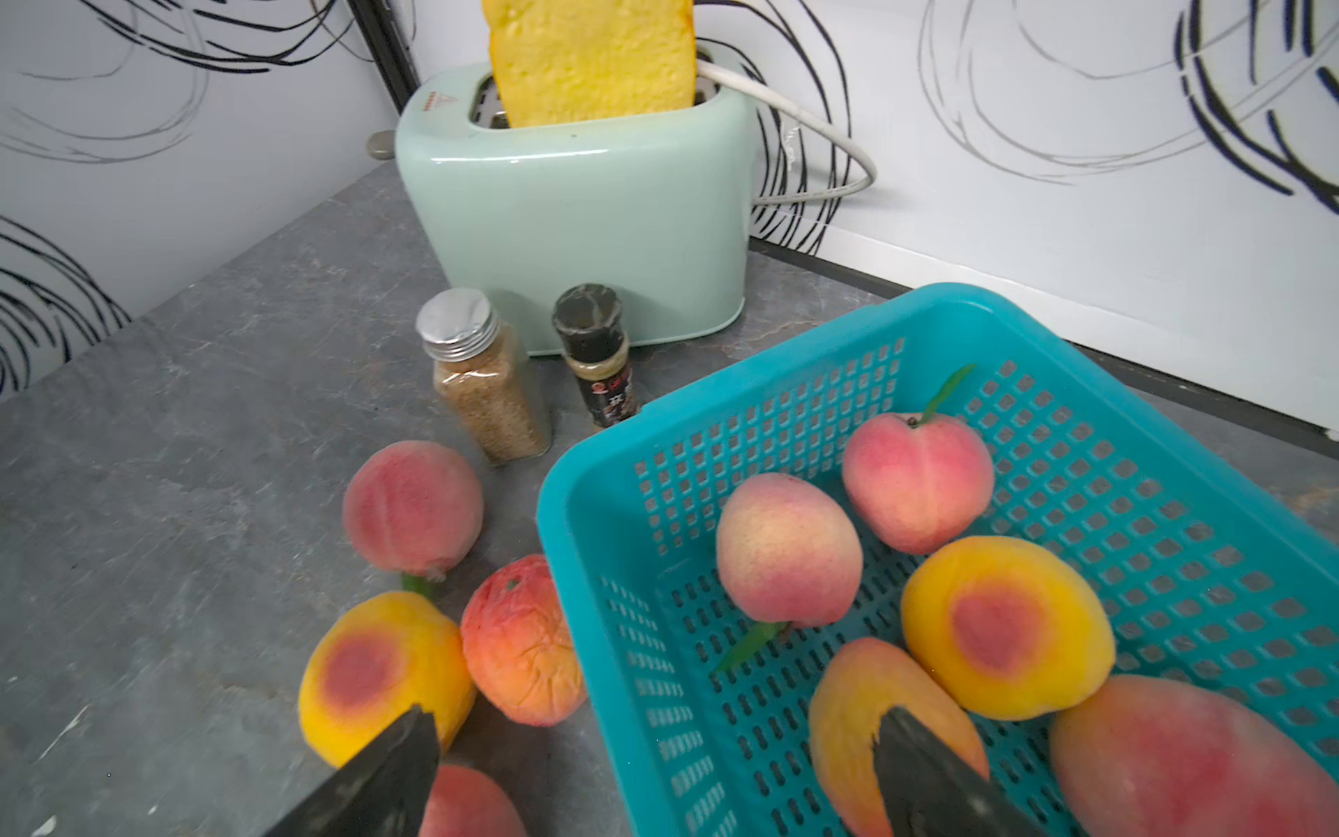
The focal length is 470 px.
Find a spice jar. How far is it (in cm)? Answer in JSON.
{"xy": [485, 381], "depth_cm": 27.3}
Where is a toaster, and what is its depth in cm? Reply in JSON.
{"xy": [616, 201], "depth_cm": 28.2}
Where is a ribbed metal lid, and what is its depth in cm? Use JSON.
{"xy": [457, 323], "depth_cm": 25.7}
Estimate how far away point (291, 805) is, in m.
0.240
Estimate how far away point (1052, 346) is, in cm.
22.8
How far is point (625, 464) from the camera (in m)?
0.225
